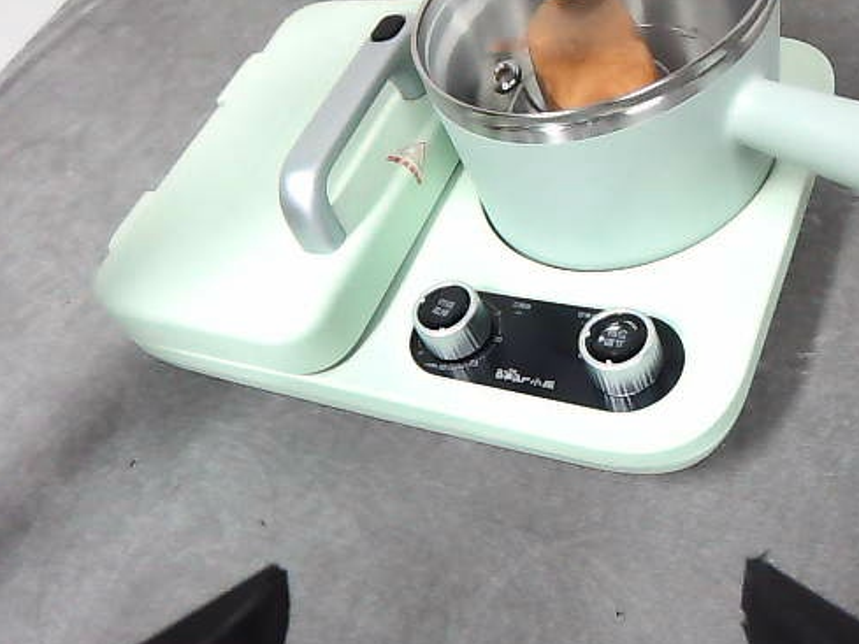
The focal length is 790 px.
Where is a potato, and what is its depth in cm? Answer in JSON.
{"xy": [589, 55], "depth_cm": 33.0}
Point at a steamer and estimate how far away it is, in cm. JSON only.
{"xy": [615, 176], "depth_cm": 32.4}
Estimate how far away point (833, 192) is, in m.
0.431
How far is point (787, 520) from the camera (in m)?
0.346
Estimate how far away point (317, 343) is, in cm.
38.1
